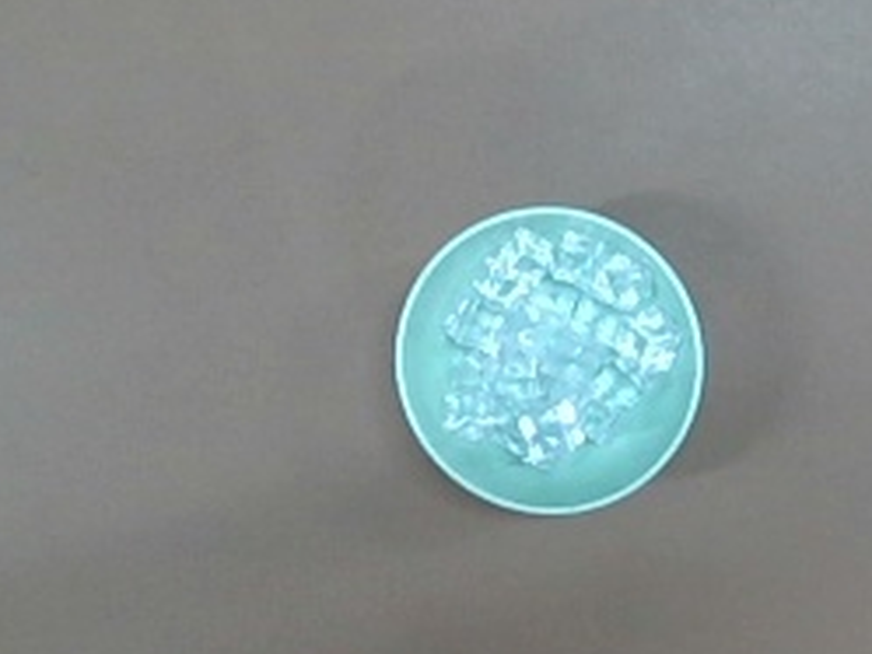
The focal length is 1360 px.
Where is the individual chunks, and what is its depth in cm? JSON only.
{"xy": [555, 358], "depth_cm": 61.0}
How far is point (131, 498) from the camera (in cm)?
66.7
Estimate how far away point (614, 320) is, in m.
0.606
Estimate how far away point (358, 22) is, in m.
0.613
